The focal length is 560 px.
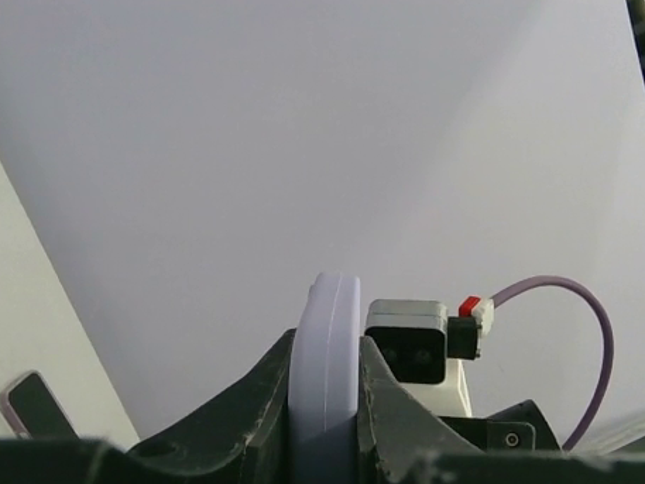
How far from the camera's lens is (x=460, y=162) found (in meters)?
0.855

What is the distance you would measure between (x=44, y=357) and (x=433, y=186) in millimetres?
580

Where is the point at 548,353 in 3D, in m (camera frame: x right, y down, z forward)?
(0.379, 0.187, 0.903)

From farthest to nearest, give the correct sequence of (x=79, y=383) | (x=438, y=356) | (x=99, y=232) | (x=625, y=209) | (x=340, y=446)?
(x=625, y=209), (x=99, y=232), (x=79, y=383), (x=438, y=356), (x=340, y=446)

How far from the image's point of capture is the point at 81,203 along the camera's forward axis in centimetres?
80.9

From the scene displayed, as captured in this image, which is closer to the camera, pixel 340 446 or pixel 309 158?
pixel 340 446

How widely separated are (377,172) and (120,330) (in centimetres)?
44.9

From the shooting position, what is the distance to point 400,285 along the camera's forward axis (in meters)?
0.863

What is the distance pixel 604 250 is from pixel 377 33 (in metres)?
0.501

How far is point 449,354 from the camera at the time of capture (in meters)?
0.313

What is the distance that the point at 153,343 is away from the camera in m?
0.831

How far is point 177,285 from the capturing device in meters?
0.828

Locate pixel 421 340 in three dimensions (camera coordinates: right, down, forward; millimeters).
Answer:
(51, 51, 283)

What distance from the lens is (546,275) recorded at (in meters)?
0.882

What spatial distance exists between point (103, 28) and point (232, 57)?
0.582ft

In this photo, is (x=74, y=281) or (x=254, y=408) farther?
(x=74, y=281)

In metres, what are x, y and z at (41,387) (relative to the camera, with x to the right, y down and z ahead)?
(-0.307, 0.159, 0.607)

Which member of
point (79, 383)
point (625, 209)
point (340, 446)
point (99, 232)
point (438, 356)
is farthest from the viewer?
point (625, 209)

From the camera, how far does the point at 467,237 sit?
0.867m

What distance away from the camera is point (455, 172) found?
856 mm

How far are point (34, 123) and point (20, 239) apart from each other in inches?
7.09

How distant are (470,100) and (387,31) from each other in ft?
0.527

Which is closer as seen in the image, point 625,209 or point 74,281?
point 74,281
